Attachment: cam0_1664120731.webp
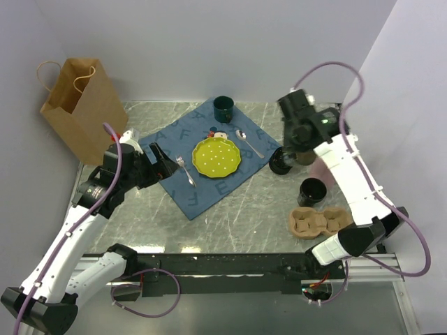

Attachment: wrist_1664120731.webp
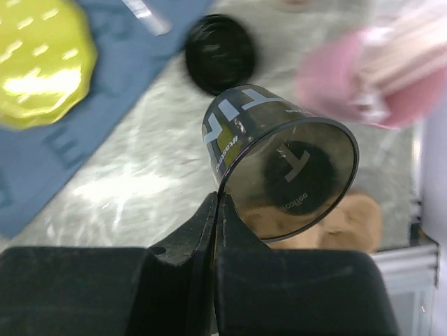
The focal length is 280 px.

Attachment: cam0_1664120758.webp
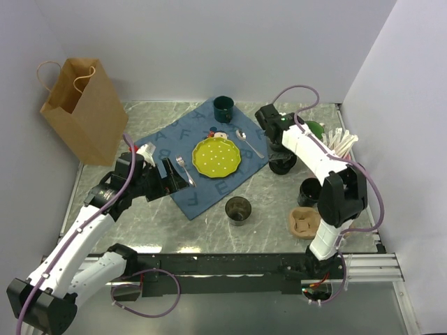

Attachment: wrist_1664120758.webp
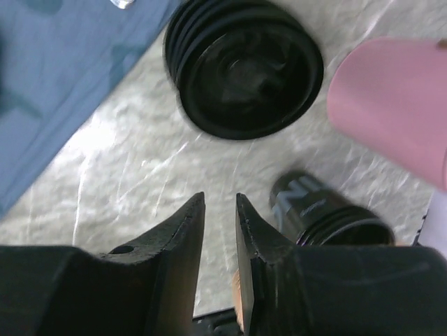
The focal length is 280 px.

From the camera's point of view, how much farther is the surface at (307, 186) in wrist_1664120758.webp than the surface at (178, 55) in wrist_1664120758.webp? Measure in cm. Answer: 9.9
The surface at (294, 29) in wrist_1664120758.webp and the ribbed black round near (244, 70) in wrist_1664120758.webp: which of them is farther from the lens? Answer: ribbed black round near (244, 70) in wrist_1664120758.webp
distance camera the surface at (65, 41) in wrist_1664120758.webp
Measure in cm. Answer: 20.1
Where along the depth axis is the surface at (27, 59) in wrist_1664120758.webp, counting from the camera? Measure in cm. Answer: 20.0
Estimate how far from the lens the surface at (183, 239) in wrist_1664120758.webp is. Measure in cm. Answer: 9.4
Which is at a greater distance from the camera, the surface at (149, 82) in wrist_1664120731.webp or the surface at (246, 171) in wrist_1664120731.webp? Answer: surface at (149, 82) in wrist_1664120731.webp
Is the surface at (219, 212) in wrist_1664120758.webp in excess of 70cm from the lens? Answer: No
